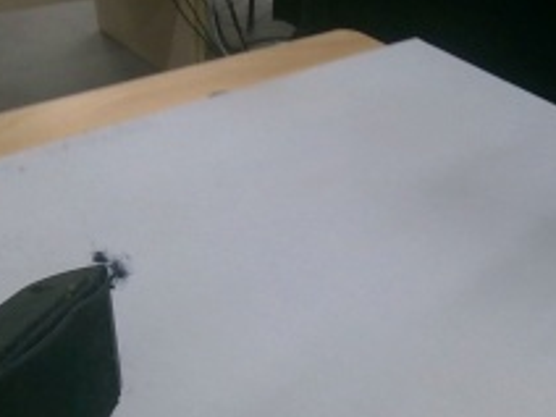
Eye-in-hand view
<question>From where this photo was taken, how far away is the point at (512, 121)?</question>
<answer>Around 20.3 in.</answer>
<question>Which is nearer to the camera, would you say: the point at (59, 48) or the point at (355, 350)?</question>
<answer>The point at (355, 350).</answer>
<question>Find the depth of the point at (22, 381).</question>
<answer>Around 2.7 in.</answer>
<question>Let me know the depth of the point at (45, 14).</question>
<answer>Around 87.6 in.</answer>
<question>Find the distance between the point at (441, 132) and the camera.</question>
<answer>Around 19.2 in.</answer>
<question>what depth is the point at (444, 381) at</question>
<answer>Around 11.0 in.</answer>
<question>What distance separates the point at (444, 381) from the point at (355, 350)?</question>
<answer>Around 1.9 in.</answer>
